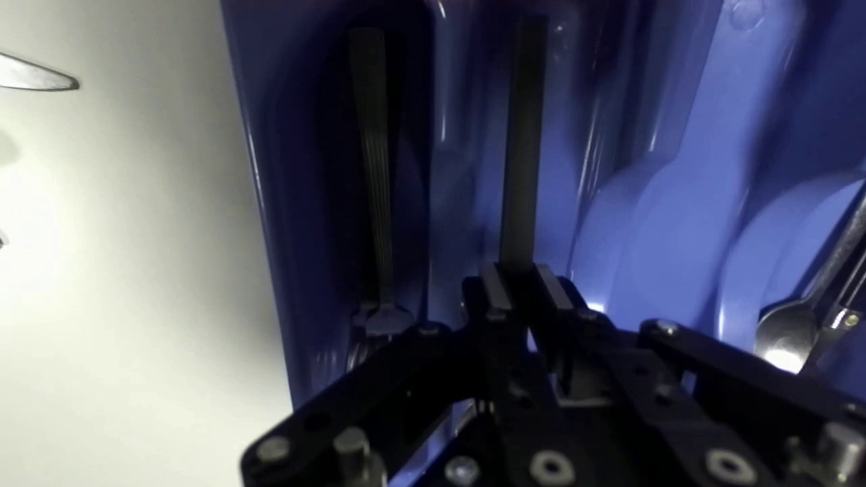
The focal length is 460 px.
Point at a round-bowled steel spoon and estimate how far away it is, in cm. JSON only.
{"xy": [789, 327], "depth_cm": 23.0}
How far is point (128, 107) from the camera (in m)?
0.21
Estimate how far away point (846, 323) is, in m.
0.23
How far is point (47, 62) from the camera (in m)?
0.20
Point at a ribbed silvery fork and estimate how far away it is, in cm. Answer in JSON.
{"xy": [377, 182], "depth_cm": 20.6}
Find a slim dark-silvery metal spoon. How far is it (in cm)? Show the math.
Position in the image: (526, 146)
Edges: (506, 143), (540, 145)
Apparent size = √((540 − 506)² + (145 − 143)²) = 34 px
True size ≈ 1.1 cm
Depth = focal length × true size / apparent size = 460 × 1.1 / 34 = 14.9 cm
